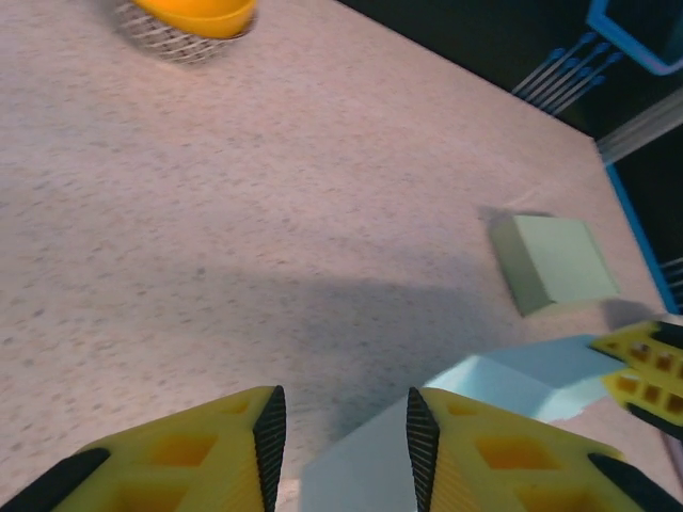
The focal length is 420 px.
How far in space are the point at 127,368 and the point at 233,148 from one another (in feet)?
0.627

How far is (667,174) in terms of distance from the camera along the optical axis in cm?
74.0

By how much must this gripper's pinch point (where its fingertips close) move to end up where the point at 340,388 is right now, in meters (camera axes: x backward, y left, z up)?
(-0.211, 0.002, -0.063)

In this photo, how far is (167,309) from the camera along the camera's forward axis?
0.265m

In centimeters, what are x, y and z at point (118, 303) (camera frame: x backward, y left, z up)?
(-25.2, 13.6, -2.9)

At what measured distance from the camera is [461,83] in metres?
0.614

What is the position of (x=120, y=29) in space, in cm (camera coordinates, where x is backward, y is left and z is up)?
(-33.8, 18.2, 18.6)

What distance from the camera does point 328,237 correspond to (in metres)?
0.359

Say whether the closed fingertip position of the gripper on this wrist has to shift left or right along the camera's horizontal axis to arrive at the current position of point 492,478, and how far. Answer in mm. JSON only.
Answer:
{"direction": "right", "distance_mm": 19}

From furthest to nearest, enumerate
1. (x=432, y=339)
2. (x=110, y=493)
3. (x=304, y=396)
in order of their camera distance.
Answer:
(x=432, y=339) > (x=304, y=396) > (x=110, y=493)

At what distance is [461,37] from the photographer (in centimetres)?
59.5

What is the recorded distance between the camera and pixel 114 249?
10.40 inches

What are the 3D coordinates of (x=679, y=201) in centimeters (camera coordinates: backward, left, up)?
(-71.7, -59.0, 9.5)

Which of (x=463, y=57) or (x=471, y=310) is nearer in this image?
(x=471, y=310)

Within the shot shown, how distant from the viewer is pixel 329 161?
39.9cm

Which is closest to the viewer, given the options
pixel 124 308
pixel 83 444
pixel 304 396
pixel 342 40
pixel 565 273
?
pixel 83 444

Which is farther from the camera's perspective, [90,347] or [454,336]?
[454,336]

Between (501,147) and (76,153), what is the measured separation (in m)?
0.521

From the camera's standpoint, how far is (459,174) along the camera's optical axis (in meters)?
0.505

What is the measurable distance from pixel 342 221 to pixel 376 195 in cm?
5.8

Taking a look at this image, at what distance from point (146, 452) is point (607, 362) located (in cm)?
24.8

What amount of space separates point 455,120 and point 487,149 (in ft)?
0.200

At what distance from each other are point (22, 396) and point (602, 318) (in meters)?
0.600

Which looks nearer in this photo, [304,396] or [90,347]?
[90,347]

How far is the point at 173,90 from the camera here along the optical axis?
34.0 cm

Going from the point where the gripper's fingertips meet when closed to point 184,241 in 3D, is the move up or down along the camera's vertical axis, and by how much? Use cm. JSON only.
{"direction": "up", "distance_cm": 4.4}

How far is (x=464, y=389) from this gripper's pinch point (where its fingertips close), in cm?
10.9
